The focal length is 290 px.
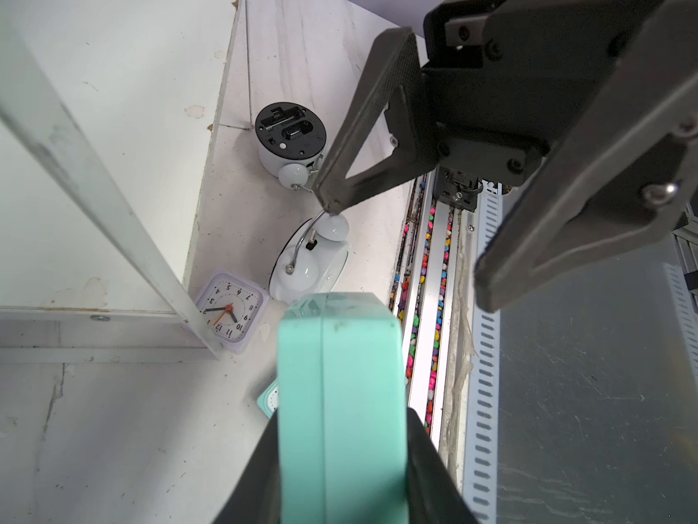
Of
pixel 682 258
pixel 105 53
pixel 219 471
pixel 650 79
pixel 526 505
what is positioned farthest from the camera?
pixel 682 258

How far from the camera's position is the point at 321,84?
47.7 centimetres

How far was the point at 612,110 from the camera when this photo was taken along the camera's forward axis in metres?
0.07

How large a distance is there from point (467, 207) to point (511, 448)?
301 mm

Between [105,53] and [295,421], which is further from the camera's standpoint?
[105,53]

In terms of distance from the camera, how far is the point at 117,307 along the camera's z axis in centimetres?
14.3

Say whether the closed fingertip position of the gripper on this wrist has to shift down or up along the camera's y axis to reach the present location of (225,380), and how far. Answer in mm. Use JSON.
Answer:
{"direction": "down", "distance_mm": 58}

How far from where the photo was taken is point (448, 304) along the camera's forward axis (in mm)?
386

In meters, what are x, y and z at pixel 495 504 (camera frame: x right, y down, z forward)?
(0.153, 0.236, 0.306)

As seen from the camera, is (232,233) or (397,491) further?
(232,233)

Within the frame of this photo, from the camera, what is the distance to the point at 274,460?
7.1 cm

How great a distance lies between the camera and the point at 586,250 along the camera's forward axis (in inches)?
3.47

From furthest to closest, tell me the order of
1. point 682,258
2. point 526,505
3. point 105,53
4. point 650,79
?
point 682,258, point 526,505, point 105,53, point 650,79

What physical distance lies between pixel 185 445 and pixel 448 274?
342mm

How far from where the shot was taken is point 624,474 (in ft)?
1.17

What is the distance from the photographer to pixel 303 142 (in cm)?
36.4

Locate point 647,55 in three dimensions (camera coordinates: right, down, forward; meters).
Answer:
(0.070, -0.045, 0.067)

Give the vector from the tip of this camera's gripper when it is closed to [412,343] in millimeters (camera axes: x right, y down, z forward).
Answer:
(76, 43, 262)

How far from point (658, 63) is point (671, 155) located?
0.03m

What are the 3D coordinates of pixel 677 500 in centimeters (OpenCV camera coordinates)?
(40.9, 27.6, 36.1)

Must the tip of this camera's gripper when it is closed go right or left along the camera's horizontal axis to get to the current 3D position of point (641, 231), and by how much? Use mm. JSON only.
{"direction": "right", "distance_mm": 90}

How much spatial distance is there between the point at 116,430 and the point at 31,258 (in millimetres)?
182

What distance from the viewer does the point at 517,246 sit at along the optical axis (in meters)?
0.07

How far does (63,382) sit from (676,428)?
0.72 m

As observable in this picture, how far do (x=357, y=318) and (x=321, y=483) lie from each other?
0.04 meters

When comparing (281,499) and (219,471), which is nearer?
(281,499)

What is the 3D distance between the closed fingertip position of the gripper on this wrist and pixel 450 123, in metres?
0.14
